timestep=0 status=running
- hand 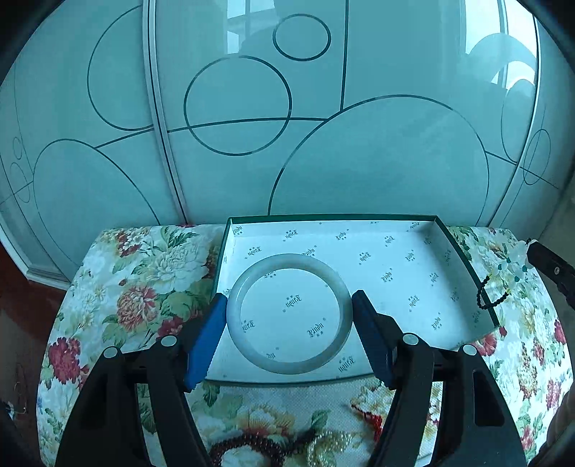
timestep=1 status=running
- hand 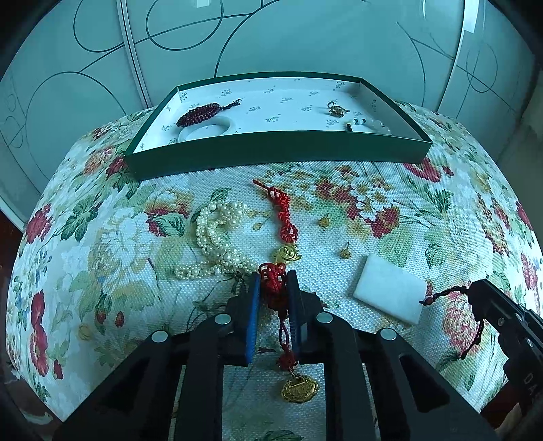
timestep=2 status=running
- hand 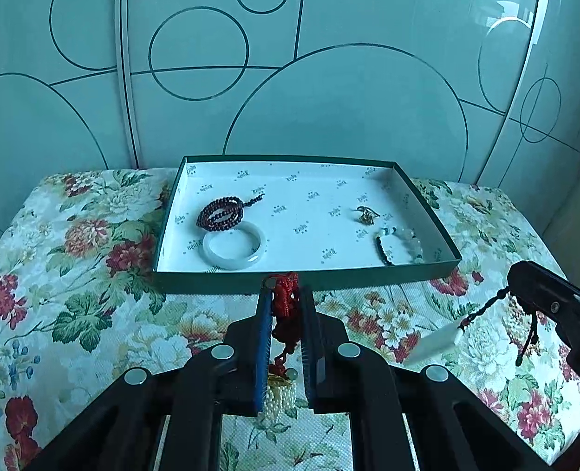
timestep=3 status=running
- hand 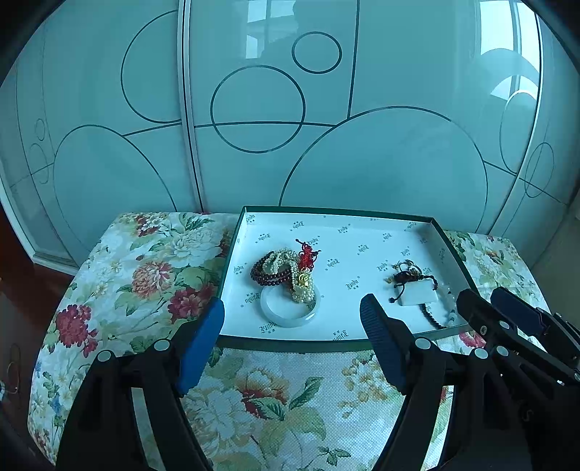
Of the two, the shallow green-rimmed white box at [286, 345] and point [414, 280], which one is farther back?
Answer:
point [414, 280]
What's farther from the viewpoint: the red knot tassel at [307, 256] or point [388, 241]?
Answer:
point [388, 241]
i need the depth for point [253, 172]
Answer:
37.4cm
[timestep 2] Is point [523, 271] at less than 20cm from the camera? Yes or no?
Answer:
yes
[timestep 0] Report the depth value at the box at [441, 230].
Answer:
29.6cm
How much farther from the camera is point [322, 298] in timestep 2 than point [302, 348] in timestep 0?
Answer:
8.1cm
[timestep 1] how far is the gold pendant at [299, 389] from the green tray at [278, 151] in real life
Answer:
18.4cm
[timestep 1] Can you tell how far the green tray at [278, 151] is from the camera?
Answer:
18.0cm
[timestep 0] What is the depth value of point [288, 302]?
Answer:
24.2cm
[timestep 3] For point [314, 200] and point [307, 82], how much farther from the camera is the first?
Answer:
14.2cm
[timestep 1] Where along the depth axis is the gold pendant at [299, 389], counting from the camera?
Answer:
9.0cm
